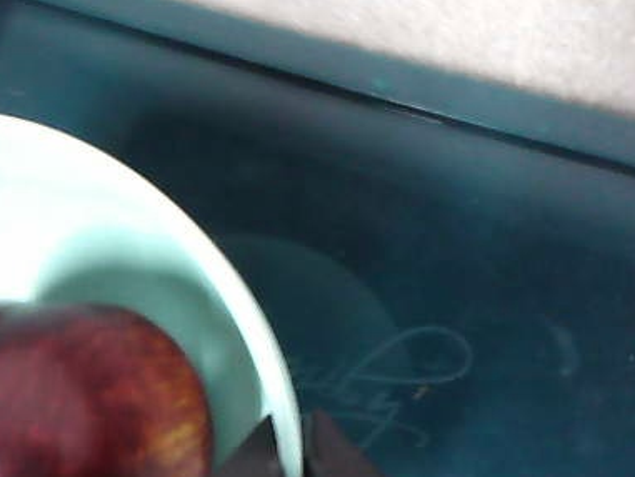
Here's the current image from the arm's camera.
Work out how far the plum at pixel (x=14, y=462) is from the tray at pixel (x=545, y=362). No need to be exact.
around 11 cm

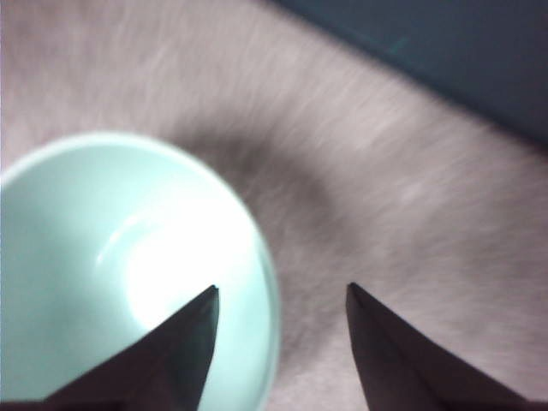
Work out how far the counter at pixel (x=411, y=206) is from the point at (x=74, y=397). No need to be exact.
around 14 cm

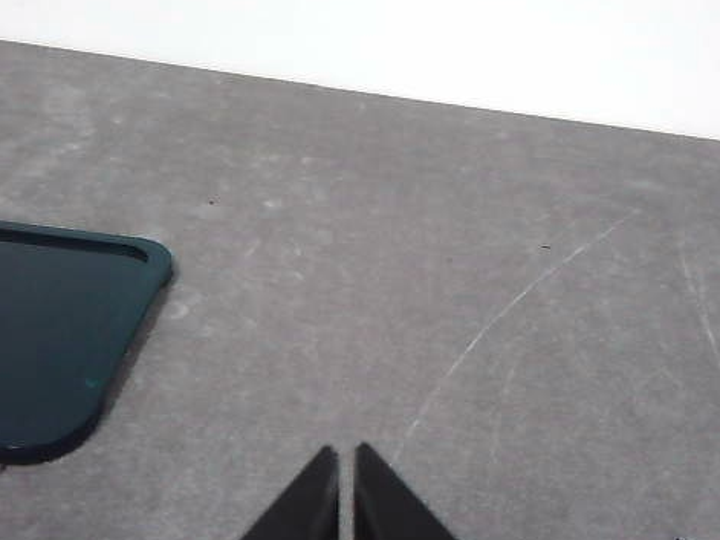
Work out how far the point at (x=158, y=205) is from the point at (x=385, y=354). No need to be exact.
around 19 cm

